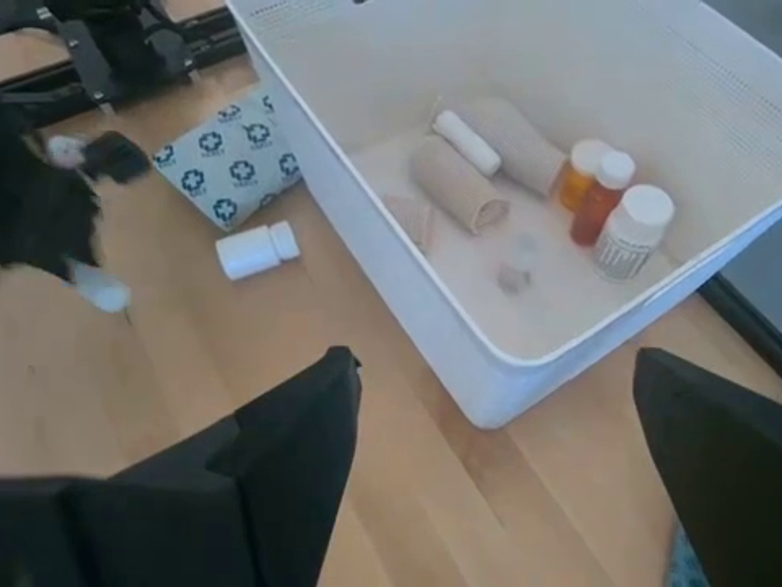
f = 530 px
Query: If this photo were flipped horizontally, left to right, would the beige roll at (x=460, y=189) be on the right or left side of the white roll at (x=261, y=247)?
a) left b) right
Result: a) left
Query: If this image were rotated 180 degrees, on which side of the white roll at (x=261, y=247) would the beige roll at (x=460, y=189) be, left or right?
a) left b) right
Result: a) left
